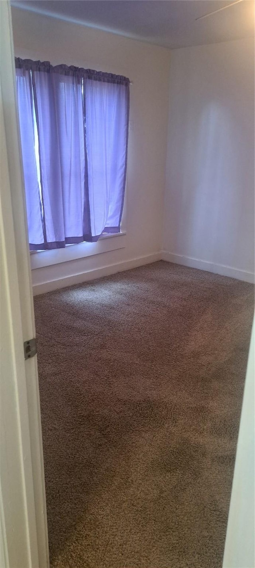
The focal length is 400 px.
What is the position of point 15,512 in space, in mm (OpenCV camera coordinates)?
(-311, 634, 1117)

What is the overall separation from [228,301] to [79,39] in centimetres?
256

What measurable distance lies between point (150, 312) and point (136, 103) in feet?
6.95

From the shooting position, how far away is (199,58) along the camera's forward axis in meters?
3.98

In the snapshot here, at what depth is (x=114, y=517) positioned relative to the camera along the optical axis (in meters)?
1.58

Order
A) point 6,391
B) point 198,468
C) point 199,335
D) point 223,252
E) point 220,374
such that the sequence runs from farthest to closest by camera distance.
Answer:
point 223,252
point 199,335
point 220,374
point 198,468
point 6,391

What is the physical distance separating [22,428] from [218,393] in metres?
1.55

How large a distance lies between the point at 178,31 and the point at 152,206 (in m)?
1.73

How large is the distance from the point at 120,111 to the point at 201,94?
3.10 feet

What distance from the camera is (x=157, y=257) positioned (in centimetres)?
487

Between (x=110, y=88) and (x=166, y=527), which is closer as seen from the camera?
(x=166, y=527)

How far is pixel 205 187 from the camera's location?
427 centimetres

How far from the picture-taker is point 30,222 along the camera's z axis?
330cm

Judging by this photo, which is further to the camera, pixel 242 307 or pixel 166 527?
pixel 242 307

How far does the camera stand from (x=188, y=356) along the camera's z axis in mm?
2740

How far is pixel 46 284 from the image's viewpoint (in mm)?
3717

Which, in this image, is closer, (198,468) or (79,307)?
(198,468)

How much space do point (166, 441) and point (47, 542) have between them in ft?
2.68

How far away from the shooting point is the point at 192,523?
62.1 inches

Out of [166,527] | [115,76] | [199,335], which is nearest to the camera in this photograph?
[166,527]

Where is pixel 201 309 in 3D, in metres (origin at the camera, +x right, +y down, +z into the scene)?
(0.64, 0.22, 3.47)

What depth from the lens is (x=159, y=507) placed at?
163 cm

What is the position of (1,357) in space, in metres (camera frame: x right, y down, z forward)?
(-0.31, 0.18, 0.99)
